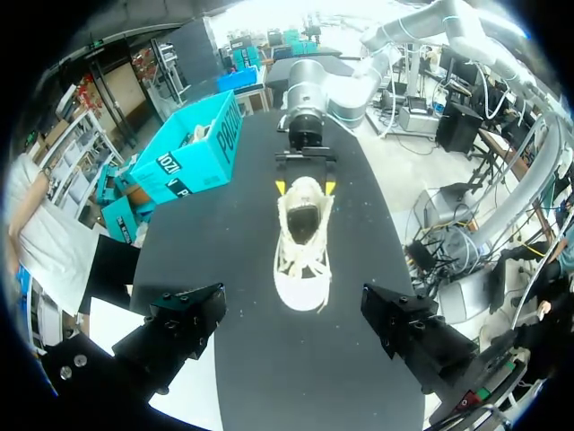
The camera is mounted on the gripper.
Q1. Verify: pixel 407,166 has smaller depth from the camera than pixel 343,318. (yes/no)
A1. no

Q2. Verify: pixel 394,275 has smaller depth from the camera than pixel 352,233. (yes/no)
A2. yes

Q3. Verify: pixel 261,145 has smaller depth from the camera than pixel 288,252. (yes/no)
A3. no

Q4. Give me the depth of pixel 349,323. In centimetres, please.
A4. about 28.4 cm

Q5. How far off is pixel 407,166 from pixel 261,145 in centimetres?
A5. about 142.5 cm

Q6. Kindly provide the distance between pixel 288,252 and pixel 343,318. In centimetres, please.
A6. about 15.2 cm

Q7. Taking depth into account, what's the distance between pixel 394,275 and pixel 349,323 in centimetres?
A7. about 12.4 cm

